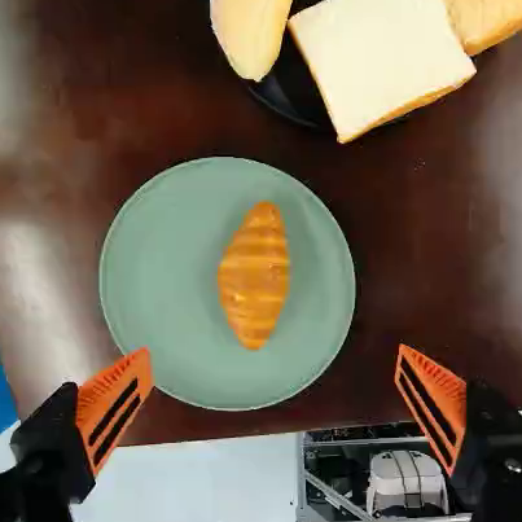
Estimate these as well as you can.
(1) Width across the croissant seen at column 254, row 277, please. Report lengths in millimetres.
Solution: about 66 mm
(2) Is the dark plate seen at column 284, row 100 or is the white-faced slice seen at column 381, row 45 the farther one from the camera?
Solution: the dark plate
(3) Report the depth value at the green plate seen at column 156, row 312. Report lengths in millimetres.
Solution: about 324 mm
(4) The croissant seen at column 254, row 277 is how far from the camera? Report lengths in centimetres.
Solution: about 27 cm
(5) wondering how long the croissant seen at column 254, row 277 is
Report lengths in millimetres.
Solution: about 138 mm
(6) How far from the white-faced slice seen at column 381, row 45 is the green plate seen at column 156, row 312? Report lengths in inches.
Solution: about 12 in
